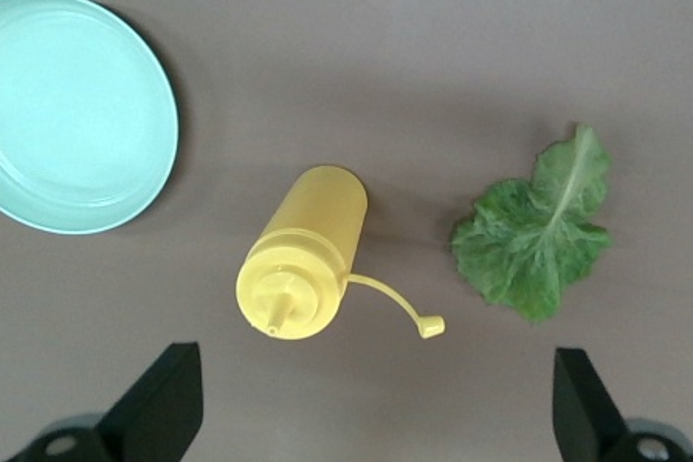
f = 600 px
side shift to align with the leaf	10.0 cm right
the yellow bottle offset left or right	5.9 cm left
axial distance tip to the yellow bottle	17.6 cm
